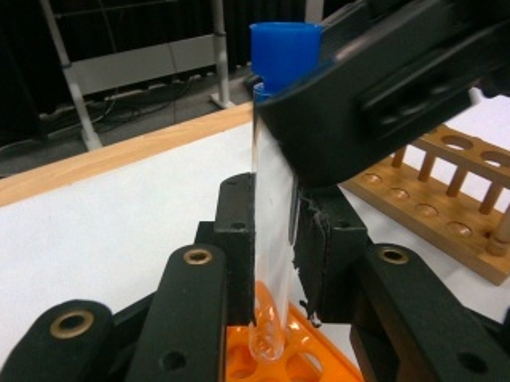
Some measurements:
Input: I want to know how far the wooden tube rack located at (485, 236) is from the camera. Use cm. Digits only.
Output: 27.9
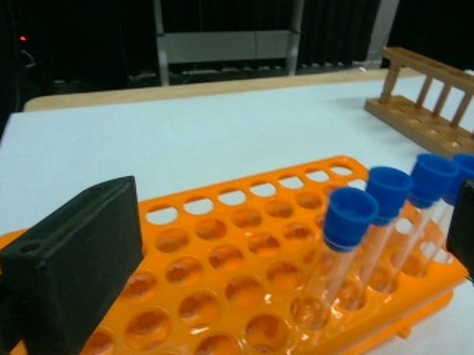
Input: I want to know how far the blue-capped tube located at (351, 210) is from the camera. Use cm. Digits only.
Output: 11.0
